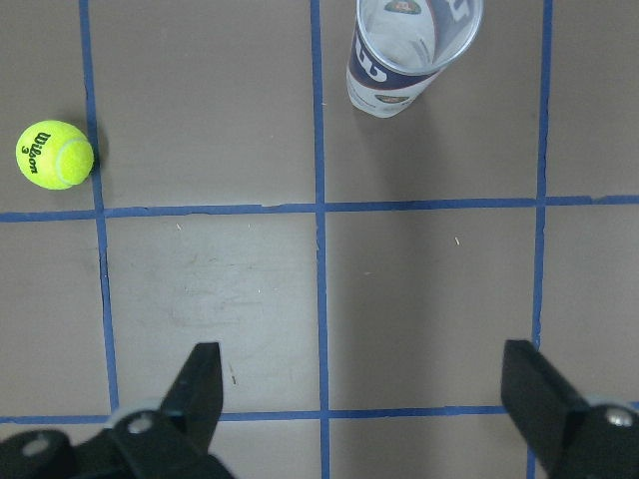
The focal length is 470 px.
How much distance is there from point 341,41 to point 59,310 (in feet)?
1.40

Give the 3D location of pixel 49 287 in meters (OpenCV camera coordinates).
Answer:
(-0.309, 0.056, 0.518)

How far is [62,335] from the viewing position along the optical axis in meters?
0.52

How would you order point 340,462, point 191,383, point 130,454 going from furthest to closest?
1. point 340,462
2. point 191,383
3. point 130,454

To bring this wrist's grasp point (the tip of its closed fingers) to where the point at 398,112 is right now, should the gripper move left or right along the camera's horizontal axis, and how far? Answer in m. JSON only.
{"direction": "right", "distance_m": 0.059}

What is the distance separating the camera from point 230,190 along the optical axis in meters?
0.51

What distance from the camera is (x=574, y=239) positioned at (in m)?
0.51

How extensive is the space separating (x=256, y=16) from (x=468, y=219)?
0.31m

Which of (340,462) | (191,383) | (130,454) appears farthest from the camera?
(340,462)

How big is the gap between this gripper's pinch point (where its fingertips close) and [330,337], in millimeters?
374

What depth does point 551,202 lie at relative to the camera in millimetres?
509

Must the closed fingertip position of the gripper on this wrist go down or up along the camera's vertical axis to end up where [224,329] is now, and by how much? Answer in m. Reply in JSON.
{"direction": "down", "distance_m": 0.065}

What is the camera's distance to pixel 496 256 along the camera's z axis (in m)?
0.52

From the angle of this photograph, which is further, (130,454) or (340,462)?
(340,462)

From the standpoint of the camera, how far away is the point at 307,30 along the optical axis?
1.598ft

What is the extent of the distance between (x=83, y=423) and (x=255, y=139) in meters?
0.38

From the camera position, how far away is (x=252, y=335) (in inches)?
20.68

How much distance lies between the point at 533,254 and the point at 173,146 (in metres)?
0.41

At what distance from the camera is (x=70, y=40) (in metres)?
0.49

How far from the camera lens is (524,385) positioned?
127mm

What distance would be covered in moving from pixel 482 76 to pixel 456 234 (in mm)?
169

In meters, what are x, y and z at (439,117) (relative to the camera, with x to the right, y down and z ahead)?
(0.119, -0.129, 0.498)

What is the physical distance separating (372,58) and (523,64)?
10.72 inches

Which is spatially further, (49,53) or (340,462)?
(340,462)

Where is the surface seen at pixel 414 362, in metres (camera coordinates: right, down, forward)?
(0.099, 0.142, 0.529)

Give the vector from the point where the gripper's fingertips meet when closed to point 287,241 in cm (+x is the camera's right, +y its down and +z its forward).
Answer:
(-5.6, -3.4, 35.4)
